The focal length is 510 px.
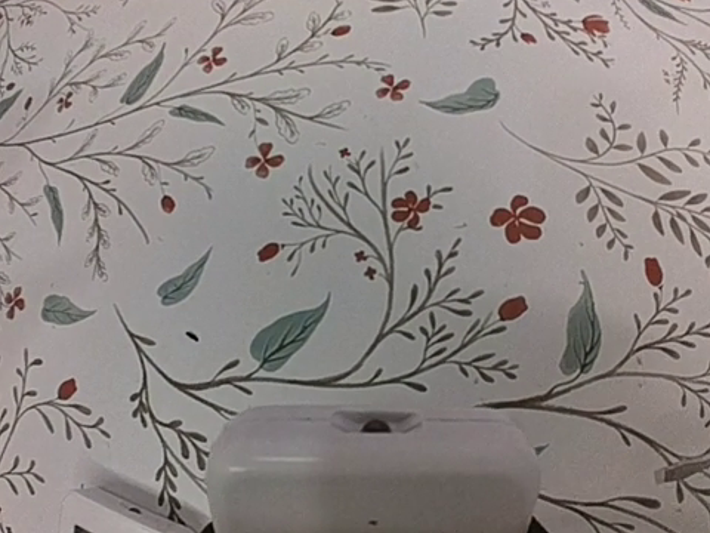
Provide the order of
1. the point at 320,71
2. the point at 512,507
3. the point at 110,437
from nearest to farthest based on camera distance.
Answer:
the point at 512,507 → the point at 110,437 → the point at 320,71

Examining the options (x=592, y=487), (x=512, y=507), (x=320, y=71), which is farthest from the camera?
(x=320, y=71)

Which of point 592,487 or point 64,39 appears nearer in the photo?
point 592,487

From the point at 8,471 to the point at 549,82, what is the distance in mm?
271

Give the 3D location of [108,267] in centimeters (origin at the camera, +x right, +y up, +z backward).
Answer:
(-9.8, 0.0, -18.5)

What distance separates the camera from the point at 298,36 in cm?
19.7

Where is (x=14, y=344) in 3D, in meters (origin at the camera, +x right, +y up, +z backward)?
(-0.151, -0.033, -0.187)

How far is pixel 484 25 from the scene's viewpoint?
0.18 meters

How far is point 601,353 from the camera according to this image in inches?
5.53

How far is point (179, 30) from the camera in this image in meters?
0.21

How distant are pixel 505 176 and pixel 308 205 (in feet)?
0.22

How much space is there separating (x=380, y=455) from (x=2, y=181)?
0.25m

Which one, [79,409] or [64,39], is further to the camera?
[64,39]

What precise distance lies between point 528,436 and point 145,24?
0.817 feet

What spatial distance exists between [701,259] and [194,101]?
20.3 cm

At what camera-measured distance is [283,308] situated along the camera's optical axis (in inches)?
6.50

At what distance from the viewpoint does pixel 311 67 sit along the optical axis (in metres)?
0.19

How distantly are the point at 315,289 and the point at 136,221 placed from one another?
0.268 feet

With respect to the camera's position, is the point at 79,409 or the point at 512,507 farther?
the point at 79,409

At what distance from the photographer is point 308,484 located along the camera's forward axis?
0.225 ft

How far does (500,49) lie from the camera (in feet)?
0.58

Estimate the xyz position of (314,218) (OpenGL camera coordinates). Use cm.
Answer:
(-1.4, 1.6, -17.2)

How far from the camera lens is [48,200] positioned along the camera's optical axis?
20.3 centimetres
